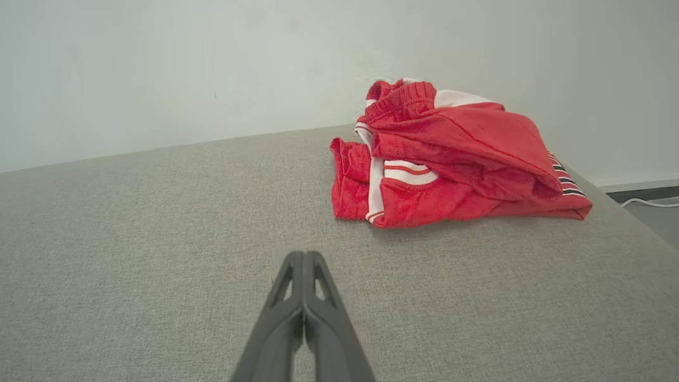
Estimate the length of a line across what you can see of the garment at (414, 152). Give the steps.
Actual size ≈ 18.0 cm
Opposite edges: (334, 156), (545, 146)
Apparent size = √((545 - 334)² + (156 - 146)²) = 211 px
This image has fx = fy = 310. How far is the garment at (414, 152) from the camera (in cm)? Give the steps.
Depth = focal length · actual size / apparent size = 310 · 18.0 / 211 = 26.4 cm
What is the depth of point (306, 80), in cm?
57.2
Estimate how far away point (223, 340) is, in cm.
20.3
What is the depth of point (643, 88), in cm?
61.7
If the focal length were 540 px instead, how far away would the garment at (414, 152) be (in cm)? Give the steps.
Depth = focal length · actual size / apparent size = 540 · 18.0 / 211 = 46.1 cm
